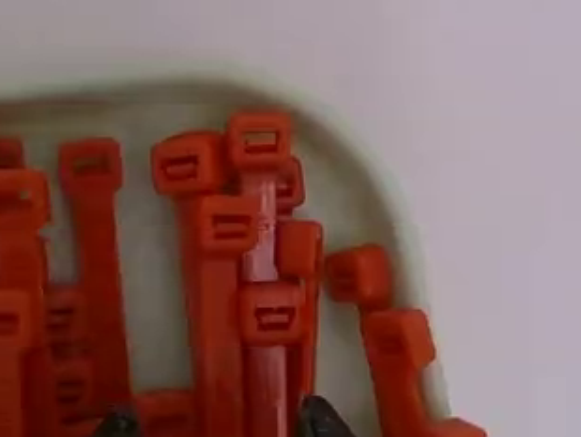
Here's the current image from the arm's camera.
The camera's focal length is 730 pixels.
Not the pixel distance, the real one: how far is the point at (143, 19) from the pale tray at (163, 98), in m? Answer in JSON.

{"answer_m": 0.021}

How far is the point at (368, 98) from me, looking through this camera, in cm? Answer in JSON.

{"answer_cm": 12.8}

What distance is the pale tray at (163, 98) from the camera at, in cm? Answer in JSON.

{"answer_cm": 10.8}

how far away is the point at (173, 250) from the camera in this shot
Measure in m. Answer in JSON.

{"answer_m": 0.111}

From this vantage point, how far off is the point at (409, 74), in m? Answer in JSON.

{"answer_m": 0.130}

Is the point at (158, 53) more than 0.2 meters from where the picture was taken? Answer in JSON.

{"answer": false}

